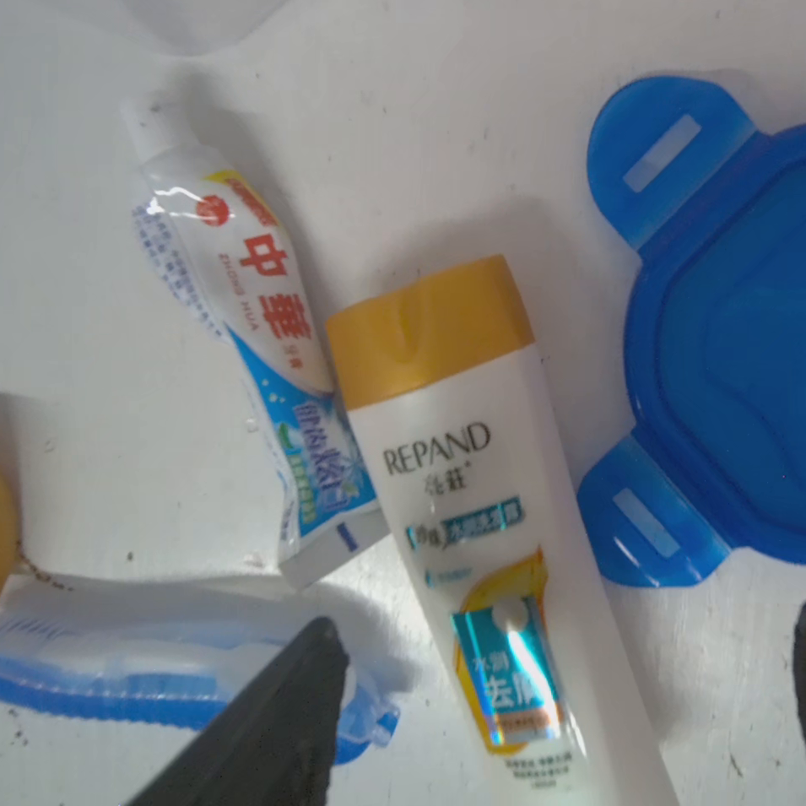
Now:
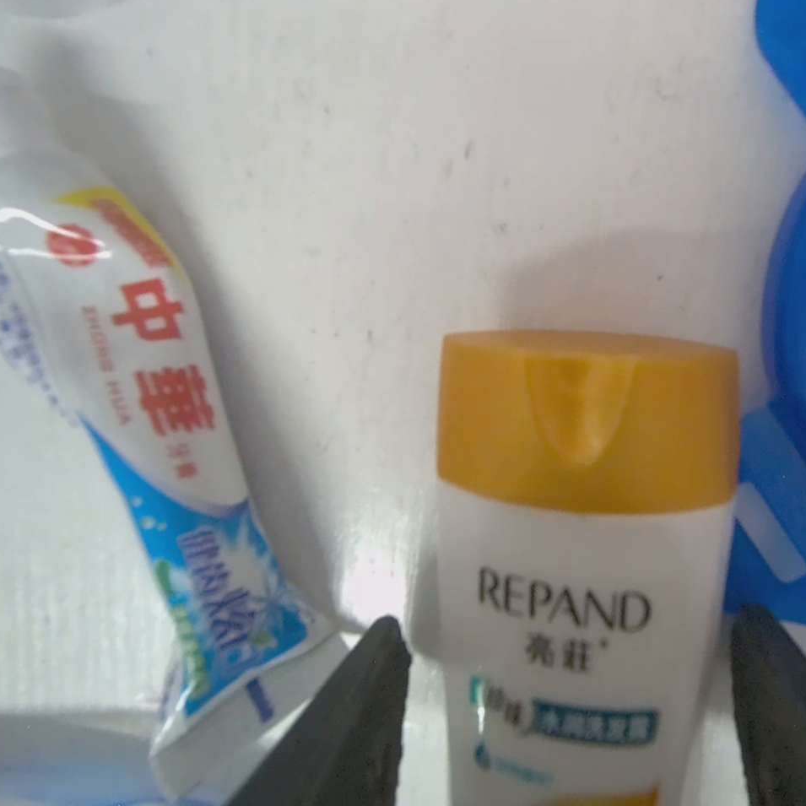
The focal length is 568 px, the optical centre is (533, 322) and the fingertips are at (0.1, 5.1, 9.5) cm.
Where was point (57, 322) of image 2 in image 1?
[204, 264]
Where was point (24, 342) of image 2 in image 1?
[182, 277]
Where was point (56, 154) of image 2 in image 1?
[198, 148]
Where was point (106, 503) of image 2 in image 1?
[238, 392]
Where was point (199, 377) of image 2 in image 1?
[299, 302]
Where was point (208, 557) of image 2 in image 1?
[313, 423]
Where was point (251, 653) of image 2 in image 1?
[343, 497]
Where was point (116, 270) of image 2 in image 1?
[241, 228]
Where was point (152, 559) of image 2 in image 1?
[275, 423]
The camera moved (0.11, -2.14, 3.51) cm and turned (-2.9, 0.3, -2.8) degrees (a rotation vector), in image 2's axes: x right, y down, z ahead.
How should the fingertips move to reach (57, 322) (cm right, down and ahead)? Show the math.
Match in image 1: (204, 264)
Lens distortion: small
With the camera's turn undone = (204, 264) rotated by (2.9, -0.3, 2.8) degrees = (202, 218)
Shift in x = 202 - 57 = 145 px
Pixels from centre = 202 - 533 = -331 px
Depth = (focal length * move right - pixels from centre * move ahead) / shift = (568 * 0.11 - (-331) * 3.51) / 145 = (62.48 - (-1161.81)) / 145 = 1224.29 / 145 = 8.4 cm
Right of the camera = (x - centre x) * depth / focal length = (57 - 533) * 8.4 / 568 = -7.0 cm
Down from the camera = (y - centre y) * depth / focal length = (322 - 322) * 8.4 / 568 = 0.0 cm
Offset = (right, down, depth) - fingertips = (-7.0, 0.0, 8.4) - (0.1, 5.1, 9.5) = (-7.1, -5.1, -1.1) cm
Would closing now pinch that exact spot? no
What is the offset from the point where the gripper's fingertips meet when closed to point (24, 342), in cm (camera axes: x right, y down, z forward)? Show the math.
Match in image 1: (182, 277)
Lens distortion: small
With the camera's turn undone = (182, 277) rotated by (2.9, -0.3, 2.8) degrees = (179, 230)
Shift in x = 179 - 24 = 155 px
Pixels from centre = 179 - 533 = -354 px
Depth = (focal length * move right - pixels from centre * move ahead) / shift = (568 * 0.11 - (-354) * 3.51) / 155 = (62.48 - (-1242.54)) / 155 = 1305.02 / 155 = 8.4 cm
Right of the camera = (x - centre x) * depth / focal length = (24 - 533) * 8.4 / 568 = -7.5 cm
Down from the camera = (y - centre y) * depth / focal length = (342 - 322) * 8.4 / 568 = 0.3 cm
Offset = (right, down, depth) - fingertips = (-7.5, 0.3, 8.4) - (0.1, 5.1, 9.5) = (-7.6, -4.8, -1.1) cm
Would closing now pinch that exact spot? no
